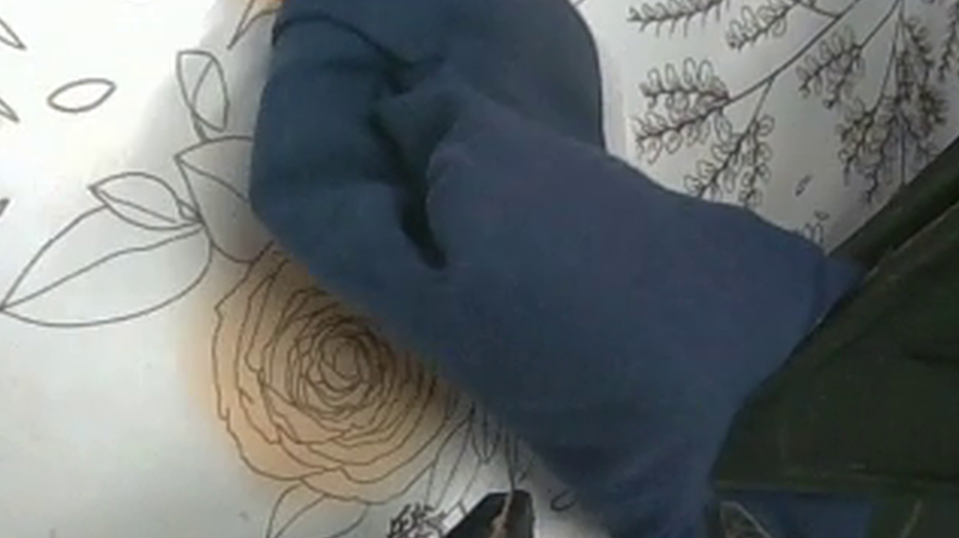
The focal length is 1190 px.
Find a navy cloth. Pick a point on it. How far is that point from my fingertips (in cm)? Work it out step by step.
Where the fingertips would meet: pixel (612, 526), depth ≈ 14.9 cm
Navy cloth: pixel (609, 309), depth ≈ 15.6 cm
Ahead = object depth - fingertip depth = 15.6 - 14.9 = 0.7 cm
Right of the fingertips ≈ -0.1 cm
Down from the fingertips ≈ -2.8 cm
Total distance = √(ahead² + right² + down²) = √(0.7² + (-0.1)² + (-2.8)²) = 2.9 cm
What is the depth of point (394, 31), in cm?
14.3
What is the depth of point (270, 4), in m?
0.150
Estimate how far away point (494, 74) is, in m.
0.154
